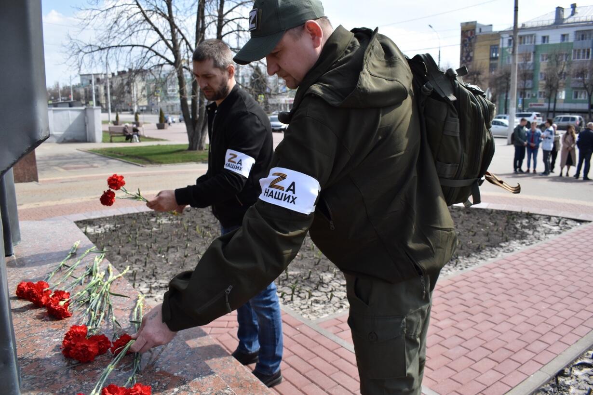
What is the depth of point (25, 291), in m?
2.881
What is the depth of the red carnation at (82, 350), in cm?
215.6
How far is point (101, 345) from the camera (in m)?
2.234
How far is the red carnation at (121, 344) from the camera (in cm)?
212.7
